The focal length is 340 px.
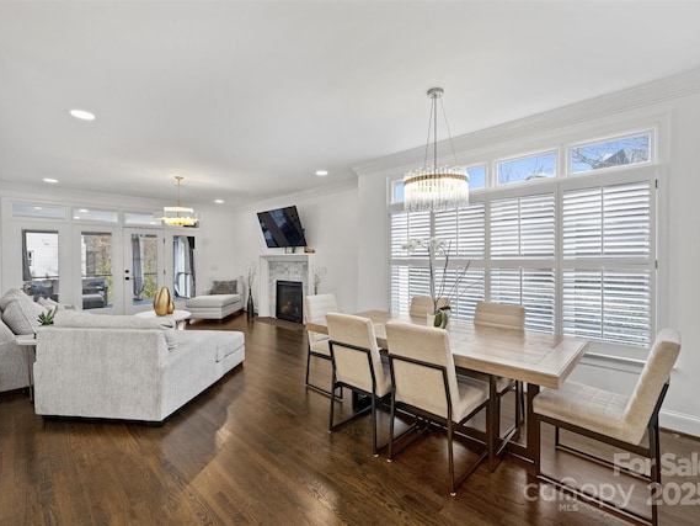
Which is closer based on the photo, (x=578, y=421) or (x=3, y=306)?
(x=578, y=421)

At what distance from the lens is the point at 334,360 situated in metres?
2.61

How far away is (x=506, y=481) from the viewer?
2.07 metres

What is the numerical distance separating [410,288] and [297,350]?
1.90m

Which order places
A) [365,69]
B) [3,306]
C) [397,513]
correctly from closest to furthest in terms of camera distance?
[397,513], [365,69], [3,306]

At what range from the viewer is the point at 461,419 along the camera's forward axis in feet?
6.67

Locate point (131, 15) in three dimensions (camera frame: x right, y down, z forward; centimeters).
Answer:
(-119, -134, 181)

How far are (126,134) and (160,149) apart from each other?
0.48m

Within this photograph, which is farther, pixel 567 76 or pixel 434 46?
pixel 567 76

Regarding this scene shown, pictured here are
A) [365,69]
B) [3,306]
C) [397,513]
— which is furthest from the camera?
[3,306]

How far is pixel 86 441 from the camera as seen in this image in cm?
248

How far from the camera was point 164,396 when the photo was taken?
2.69 meters

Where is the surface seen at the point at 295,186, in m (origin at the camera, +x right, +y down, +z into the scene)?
(-0.99, -1.39, 6.14)

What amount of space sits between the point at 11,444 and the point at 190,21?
313cm

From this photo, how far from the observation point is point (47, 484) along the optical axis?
2.01m

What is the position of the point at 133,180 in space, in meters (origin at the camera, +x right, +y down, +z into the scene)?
(-3.57, -1.36, 5.52)

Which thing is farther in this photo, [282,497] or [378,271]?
[378,271]

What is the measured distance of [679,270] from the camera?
261 centimetres

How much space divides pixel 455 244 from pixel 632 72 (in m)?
2.02

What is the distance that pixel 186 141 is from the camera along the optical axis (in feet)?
12.2

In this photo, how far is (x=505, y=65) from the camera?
2.34 m

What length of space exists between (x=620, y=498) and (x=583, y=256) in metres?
1.85

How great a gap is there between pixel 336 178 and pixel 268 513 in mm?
4621
